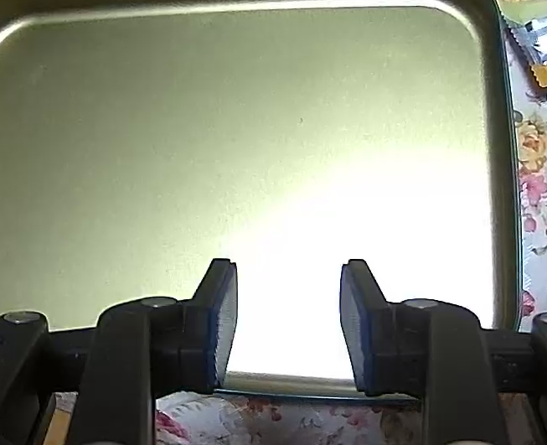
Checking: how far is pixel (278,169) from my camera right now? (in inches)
Around 11.6 in.

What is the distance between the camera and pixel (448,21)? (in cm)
29.7 cm, roughly.

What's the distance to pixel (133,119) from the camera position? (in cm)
About 31.7 cm.

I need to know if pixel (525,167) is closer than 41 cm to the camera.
Yes

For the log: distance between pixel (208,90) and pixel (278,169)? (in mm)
The distance is about 58 mm.

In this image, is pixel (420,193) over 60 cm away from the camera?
No

